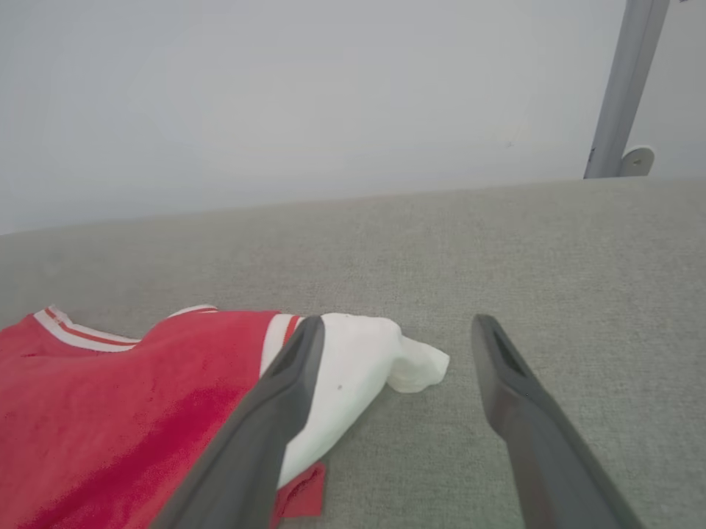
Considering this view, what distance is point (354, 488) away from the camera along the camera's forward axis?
0.182 metres

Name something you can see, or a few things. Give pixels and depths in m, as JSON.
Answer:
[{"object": "slim grey metal post", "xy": [628, 81], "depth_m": 0.411}, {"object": "round white fitting", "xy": [637, 158], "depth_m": 0.480}, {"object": "plain pale wall", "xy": [215, 111], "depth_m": 0.475}]

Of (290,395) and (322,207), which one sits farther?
(322,207)

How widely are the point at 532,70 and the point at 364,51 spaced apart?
0.608ft

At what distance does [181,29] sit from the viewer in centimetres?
41.0

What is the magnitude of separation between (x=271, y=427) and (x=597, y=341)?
0.669 feet

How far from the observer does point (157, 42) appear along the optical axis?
16.70 inches

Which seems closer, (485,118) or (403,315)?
(403,315)

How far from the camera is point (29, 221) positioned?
678 millimetres

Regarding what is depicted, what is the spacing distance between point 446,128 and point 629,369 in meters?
0.346

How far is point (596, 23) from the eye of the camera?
0.338 m

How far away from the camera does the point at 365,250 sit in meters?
0.299

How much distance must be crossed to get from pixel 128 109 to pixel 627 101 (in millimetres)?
643

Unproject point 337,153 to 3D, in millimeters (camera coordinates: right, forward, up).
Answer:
(-19, 492, 149)

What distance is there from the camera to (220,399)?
0.590 feet

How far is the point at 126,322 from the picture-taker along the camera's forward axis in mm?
301

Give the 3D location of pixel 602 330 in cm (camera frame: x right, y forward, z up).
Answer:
(15.0, 20.5, -4.0)
